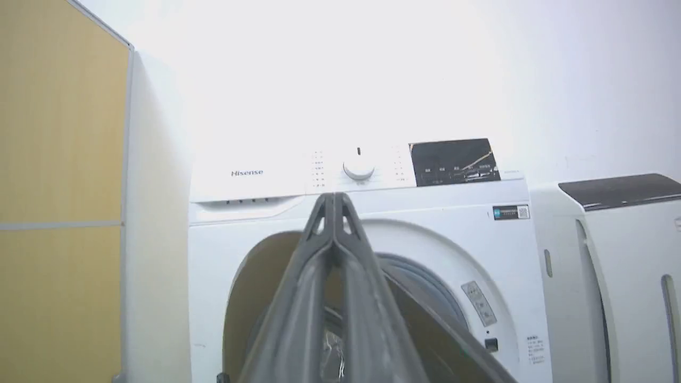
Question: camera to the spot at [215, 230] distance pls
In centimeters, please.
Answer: 43.9 centimeters

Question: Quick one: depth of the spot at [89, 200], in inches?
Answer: 29.7 inches

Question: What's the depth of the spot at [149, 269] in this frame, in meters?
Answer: 0.900 meters

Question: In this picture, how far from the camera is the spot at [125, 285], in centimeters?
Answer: 89.6 centimeters

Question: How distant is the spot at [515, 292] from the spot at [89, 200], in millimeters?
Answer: 1116 millimeters

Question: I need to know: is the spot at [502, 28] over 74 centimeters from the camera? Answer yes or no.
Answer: yes

